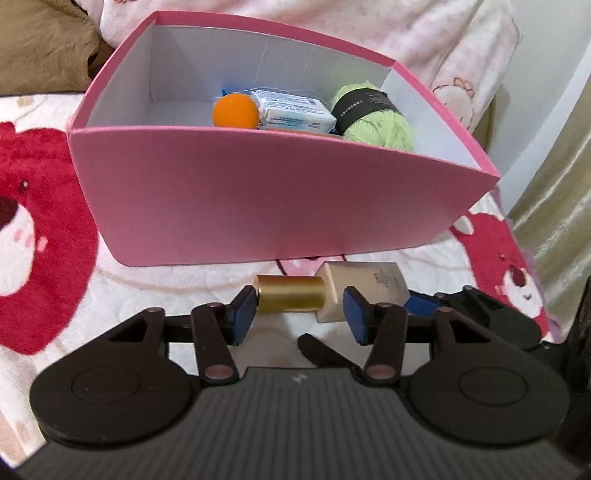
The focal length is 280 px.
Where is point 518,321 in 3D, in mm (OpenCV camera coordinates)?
(143, 60, 129)

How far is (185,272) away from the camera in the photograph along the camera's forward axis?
0.17 meters

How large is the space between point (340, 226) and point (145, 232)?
11.9 cm

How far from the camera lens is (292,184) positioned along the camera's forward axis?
13.0 centimetres

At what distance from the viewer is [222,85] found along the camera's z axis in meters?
0.27

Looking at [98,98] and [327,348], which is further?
[327,348]

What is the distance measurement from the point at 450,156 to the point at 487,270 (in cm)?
14.7

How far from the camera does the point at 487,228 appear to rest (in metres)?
0.32

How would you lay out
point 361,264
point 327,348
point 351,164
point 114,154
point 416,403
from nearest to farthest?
point 416,403, point 114,154, point 351,164, point 327,348, point 361,264

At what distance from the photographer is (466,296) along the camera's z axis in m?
0.17

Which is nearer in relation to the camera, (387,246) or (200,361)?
(200,361)

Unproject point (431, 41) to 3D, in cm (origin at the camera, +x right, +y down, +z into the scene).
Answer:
(18.4, -26.0, 28.3)

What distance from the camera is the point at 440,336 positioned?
0.229ft

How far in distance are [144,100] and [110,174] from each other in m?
0.18

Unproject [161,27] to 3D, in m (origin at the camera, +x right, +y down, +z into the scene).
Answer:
(-0.130, -0.191, 0.185)

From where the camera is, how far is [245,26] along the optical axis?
21.3 cm

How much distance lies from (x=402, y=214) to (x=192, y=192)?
0.462 feet

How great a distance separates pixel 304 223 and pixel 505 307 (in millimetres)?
150

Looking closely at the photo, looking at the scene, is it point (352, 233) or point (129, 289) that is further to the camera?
point (352, 233)

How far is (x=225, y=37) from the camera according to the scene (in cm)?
21.7

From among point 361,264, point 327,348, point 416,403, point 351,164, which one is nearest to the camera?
point 416,403

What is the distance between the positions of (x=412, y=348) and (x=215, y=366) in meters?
0.17

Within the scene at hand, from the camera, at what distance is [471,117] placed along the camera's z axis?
1.165 feet
